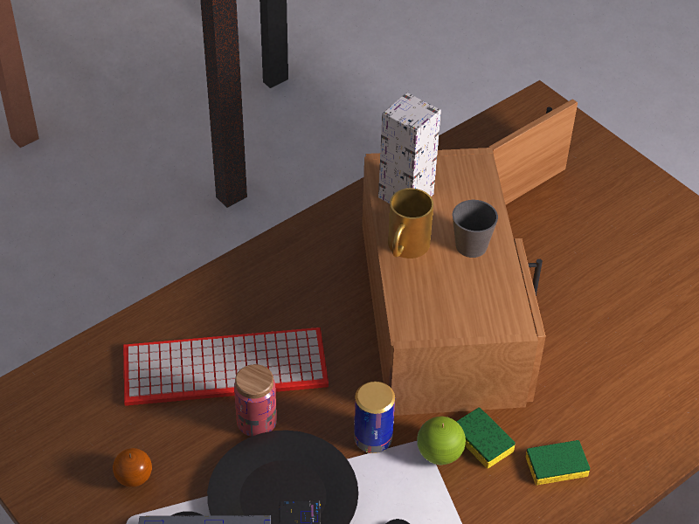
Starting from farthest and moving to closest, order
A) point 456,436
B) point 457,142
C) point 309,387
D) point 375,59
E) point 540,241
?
1. point 375,59
2. point 457,142
3. point 540,241
4. point 309,387
5. point 456,436

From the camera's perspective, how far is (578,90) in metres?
3.99

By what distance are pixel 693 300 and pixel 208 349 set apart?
35.98 inches

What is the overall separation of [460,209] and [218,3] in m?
1.08

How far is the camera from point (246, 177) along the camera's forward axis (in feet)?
12.17

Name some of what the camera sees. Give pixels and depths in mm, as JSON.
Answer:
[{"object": "cup", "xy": [474, 227], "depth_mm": 2369}, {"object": "mug", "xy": [410, 223], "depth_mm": 2278}]

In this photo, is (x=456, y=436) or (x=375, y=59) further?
(x=375, y=59)

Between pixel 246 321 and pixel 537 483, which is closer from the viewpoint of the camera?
pixel 537 483

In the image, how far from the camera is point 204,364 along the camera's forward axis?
2.39m

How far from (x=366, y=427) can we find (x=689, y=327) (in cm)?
67.3

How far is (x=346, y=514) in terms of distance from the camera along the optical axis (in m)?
2.18

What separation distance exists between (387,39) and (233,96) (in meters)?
0.91

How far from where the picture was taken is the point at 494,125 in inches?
112.59

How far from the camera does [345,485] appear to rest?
222.3 centimetres

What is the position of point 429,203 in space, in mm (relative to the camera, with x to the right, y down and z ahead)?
(138, -100, 2315)

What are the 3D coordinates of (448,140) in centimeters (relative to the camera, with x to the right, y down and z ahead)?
(20.9, -25.7, 282.6)

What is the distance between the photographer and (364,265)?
8.459 feet

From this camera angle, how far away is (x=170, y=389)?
2350mm
